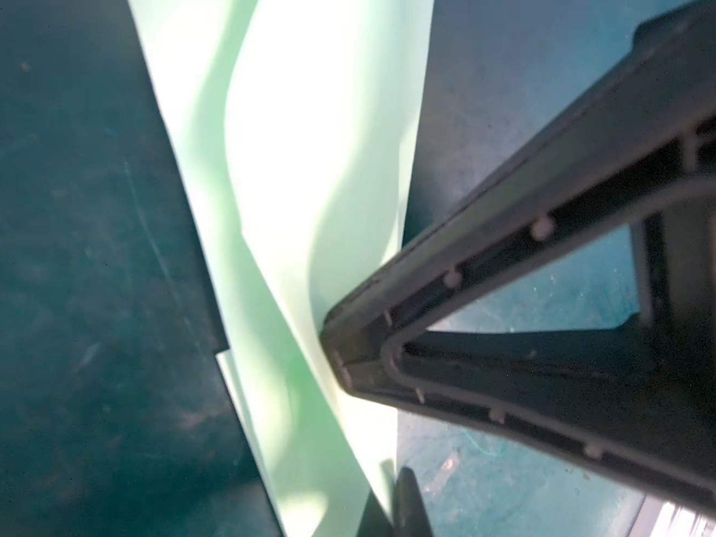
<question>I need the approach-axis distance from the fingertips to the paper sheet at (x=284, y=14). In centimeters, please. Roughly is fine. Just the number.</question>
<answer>4</answer>
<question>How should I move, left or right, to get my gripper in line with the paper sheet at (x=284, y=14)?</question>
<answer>left</answer>
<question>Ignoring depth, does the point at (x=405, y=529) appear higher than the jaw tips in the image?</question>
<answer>no</answer>
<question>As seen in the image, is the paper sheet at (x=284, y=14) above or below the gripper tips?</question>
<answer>above</answer>
